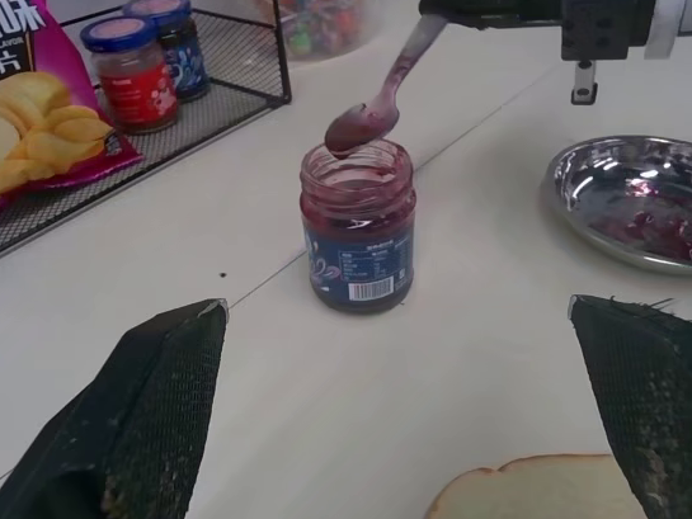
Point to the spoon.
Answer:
(380, 97)

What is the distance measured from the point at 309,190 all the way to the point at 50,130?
0.211 m

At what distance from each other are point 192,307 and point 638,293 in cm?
26.2

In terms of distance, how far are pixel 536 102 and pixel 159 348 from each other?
464mm

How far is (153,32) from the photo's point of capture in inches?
16.33

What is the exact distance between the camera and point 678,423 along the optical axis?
67mm

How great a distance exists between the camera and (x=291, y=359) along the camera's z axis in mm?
252

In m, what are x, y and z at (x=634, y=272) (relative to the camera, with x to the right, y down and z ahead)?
(0.165, 0.007, 0.283)

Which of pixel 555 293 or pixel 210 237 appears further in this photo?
pixel 210 237

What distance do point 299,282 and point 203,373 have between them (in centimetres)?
20.8

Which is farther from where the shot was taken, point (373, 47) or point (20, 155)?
point (373, 47)

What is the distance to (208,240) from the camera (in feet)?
1.080

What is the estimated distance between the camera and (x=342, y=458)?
0.210 metres

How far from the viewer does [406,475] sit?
7.96 inches

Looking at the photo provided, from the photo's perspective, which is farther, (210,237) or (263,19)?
(263,19)

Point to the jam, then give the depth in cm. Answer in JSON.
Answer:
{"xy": [359, 222], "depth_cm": 22.9}

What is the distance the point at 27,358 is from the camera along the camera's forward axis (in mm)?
263

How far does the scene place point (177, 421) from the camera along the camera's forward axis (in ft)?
0.247

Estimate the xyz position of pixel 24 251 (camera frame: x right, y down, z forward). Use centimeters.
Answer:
(-21.0, -0.5, 33.1)
